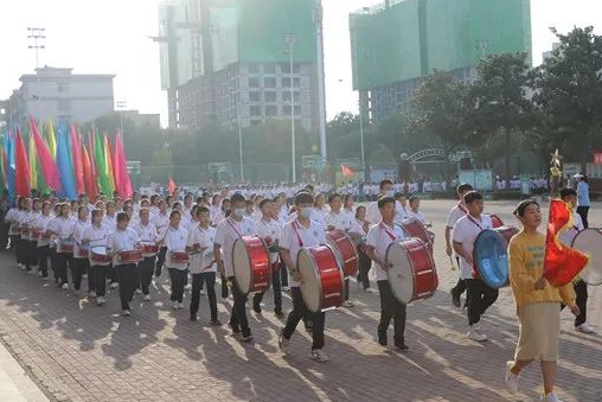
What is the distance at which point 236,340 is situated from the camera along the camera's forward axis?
34.8 ft

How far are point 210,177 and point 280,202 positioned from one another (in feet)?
158

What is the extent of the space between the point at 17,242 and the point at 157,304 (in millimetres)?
8438

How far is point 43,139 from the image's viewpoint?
2517cm

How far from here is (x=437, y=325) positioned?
10.9 metres

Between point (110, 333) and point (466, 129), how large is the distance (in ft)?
131

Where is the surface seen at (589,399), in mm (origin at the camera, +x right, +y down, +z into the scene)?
(2425, 1665, 7049)

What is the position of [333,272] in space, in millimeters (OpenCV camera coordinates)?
(345, 748, 8969)

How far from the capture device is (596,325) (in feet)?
33.6

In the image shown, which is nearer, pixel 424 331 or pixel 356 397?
pixel 356 397

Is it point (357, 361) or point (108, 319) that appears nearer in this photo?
point (357, 361)

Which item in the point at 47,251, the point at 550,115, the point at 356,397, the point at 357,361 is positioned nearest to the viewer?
the point at 356,397

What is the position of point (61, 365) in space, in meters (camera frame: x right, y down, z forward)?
(-2.67, 1.84, 9.69)

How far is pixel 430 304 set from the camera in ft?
41.5

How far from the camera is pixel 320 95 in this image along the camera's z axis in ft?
194

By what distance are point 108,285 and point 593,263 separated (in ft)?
31.5

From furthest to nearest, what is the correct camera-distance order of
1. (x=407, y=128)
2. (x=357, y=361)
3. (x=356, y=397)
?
(x=407, y=128) → (x=357, y=361) → (x=356, y=397)

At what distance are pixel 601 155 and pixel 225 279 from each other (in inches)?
1472

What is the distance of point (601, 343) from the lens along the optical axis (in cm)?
920

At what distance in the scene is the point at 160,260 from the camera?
17.9m

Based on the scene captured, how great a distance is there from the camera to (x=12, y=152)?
86.4ft

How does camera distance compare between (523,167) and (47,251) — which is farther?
(523,167)

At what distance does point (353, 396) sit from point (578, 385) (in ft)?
6.61
